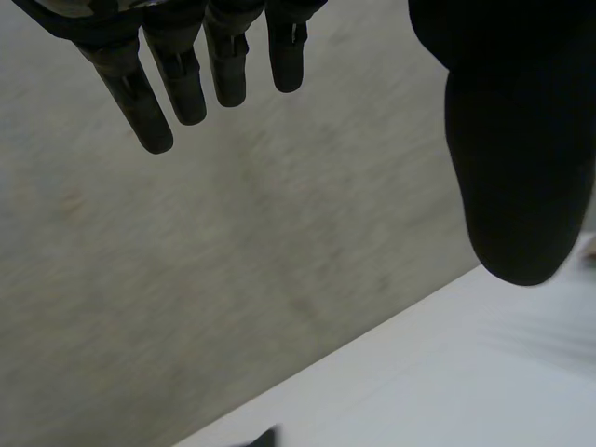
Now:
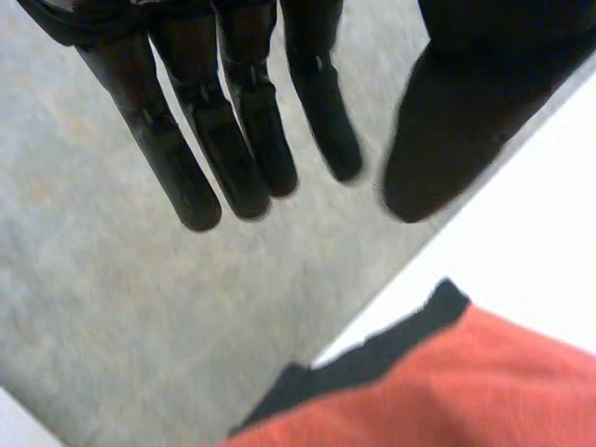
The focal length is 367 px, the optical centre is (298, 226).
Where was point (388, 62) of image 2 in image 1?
[310, 218]
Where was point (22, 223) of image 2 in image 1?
out of view
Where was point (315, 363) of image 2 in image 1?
out of view
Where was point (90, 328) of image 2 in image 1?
out of view
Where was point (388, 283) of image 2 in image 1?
[246, 401]
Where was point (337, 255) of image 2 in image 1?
[210, 366]
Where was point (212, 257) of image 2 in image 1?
[98, 340]
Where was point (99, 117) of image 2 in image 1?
[43, 193]
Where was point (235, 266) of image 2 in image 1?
[115, 353]
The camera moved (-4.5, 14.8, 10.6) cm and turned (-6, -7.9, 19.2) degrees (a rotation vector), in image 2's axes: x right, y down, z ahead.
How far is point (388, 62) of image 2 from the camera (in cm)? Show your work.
Match in image 1: (310, 218)
Lens distortion: small
Corrected for the turn = (310, 218) rotated by (6, 7.9, -19.2) degrees = (351, 167)
Shift in y = 167 - 62 = 105 px
Pixels from centre = 167 - 226 = -59 px
Depth = (focal length * move down - pixels from centre * move ahead) / shift = (367 * 14.8 - (-59) * 10.6) / 105 = (5431.6 - (-625.4)) / 105 = 6057 / 105 = 57.7 cm
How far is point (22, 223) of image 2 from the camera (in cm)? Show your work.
Match in image 1: out of view, so can't triangulate
Depth by eye ~ 44.6 cm
